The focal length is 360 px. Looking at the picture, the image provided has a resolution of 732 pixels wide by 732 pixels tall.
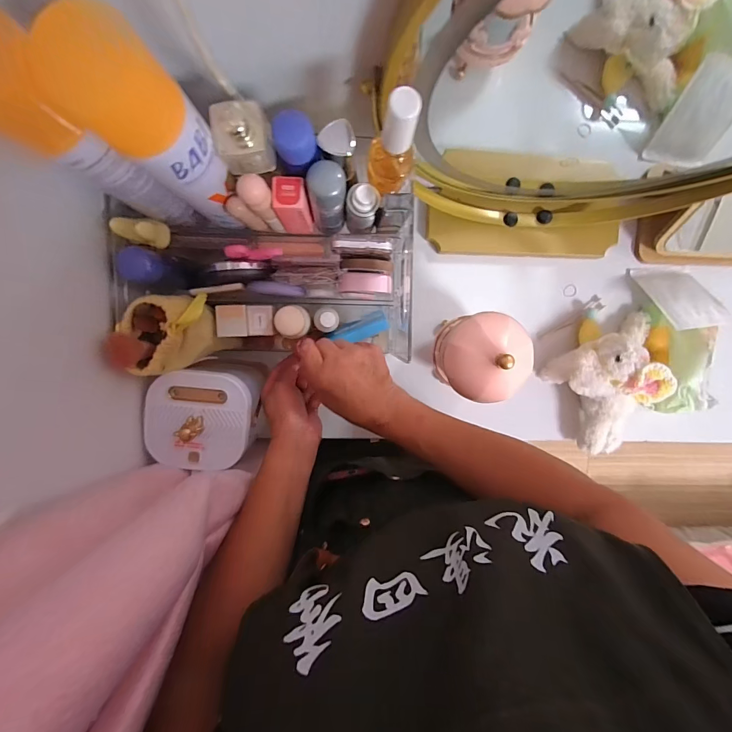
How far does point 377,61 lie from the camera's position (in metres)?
0.296

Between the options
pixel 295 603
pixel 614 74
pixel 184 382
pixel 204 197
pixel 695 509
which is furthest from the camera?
pixel 695 509

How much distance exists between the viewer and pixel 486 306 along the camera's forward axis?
22.90 inches

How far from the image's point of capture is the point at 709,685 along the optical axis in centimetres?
15.1

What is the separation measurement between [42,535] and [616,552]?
353 millimetres

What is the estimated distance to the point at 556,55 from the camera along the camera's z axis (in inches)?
21.47

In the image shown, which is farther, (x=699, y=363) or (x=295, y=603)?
(x=699, y=363)

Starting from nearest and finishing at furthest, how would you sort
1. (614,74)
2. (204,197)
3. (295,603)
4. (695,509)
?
1. (295,603)
2. (204,197)
3. (614,74)
4. (695,509)

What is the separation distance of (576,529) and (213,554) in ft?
1.052

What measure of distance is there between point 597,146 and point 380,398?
53.1 centimetres

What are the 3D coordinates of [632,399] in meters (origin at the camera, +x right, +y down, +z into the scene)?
(0.394, 0.050, 0.531)

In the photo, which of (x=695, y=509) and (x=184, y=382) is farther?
(x=695, y=509)

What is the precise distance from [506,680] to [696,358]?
592 millimetres

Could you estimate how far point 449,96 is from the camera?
55.1cm

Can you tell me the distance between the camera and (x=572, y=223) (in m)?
0.530

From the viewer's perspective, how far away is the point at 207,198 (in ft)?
1.049

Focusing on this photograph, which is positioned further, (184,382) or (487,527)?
(184,382)

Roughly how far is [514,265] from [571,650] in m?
0.510

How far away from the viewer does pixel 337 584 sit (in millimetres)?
234

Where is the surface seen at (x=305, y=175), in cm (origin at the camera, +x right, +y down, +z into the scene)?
(-5.3, -17.0, 31.9)

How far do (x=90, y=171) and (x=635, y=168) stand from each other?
71.6cm

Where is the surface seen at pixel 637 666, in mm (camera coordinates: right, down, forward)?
(119, 132, 157)

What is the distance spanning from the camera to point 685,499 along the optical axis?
4.631 ft
